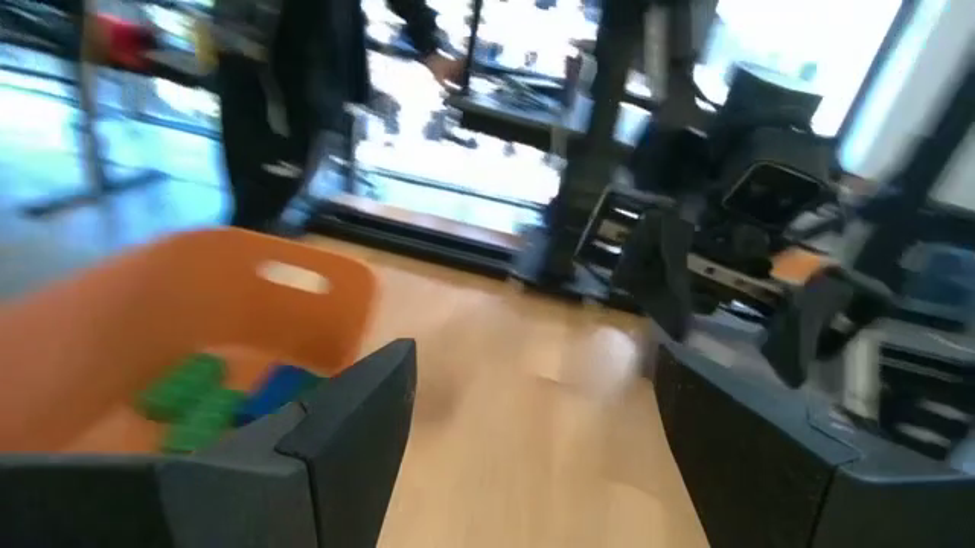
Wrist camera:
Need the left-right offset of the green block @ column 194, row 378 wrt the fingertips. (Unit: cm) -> Left by 24.4 centimeters.
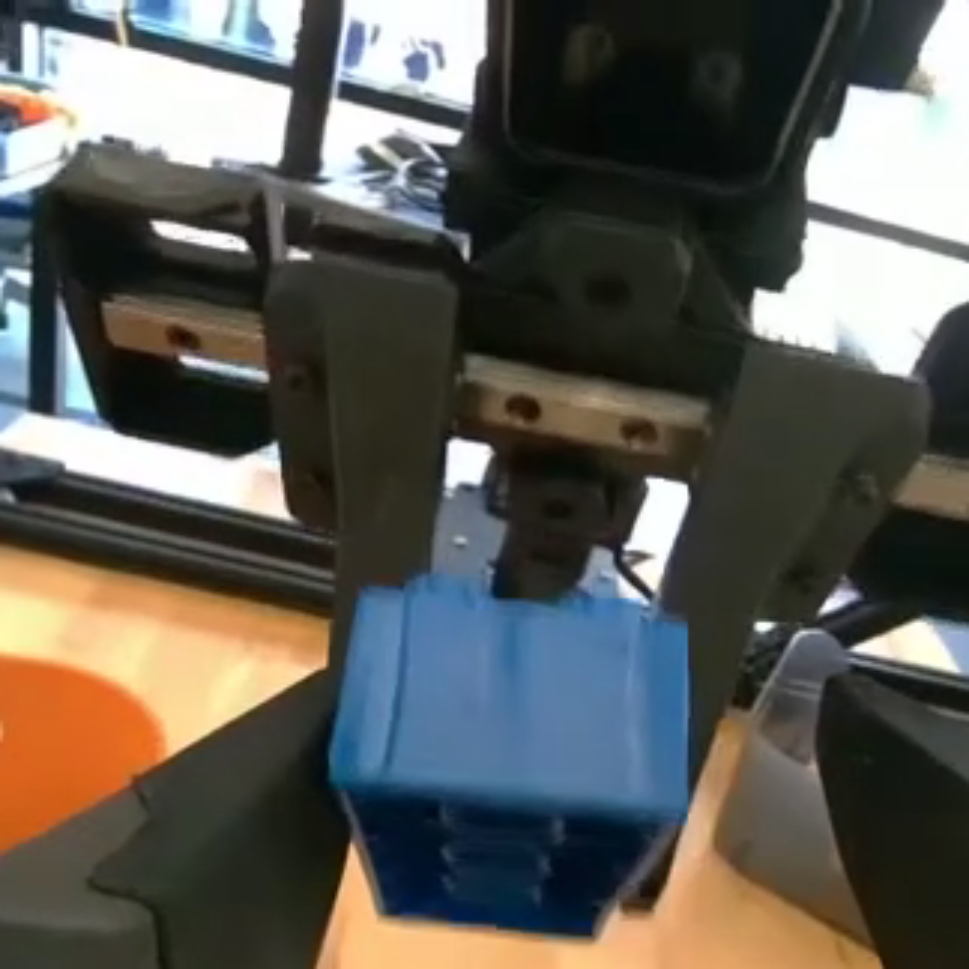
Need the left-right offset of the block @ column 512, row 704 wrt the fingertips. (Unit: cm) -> Left by 0.9 centimeters.
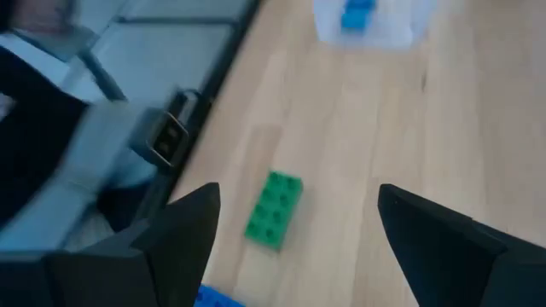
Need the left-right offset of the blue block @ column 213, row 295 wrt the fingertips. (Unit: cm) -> Left by 5.6 centimeters.
